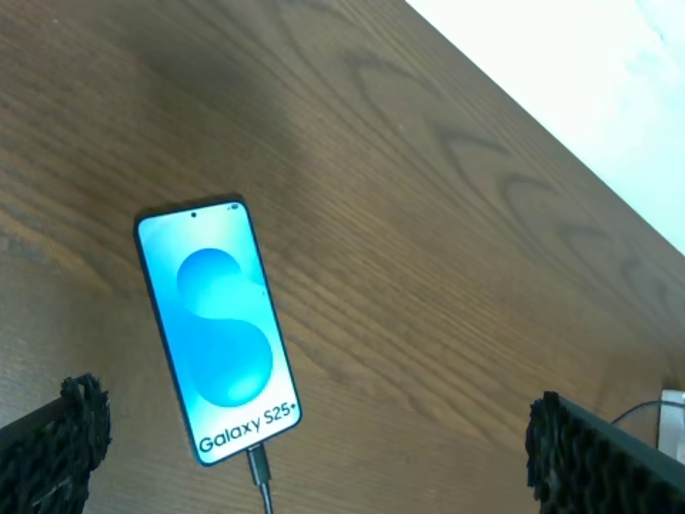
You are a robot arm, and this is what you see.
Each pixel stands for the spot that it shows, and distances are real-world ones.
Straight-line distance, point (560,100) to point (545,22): one hundred two millimetres.
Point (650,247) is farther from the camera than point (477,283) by two hundred five millimetres.
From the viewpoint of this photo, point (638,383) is five hundred eighty-four millimetres away.
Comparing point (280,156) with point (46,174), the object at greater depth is point (280,156).
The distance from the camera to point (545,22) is four hundred twenty-five millimetres.
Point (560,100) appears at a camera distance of five hundred two millimetres.
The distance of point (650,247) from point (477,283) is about three hundred fifty-eight millimetres.
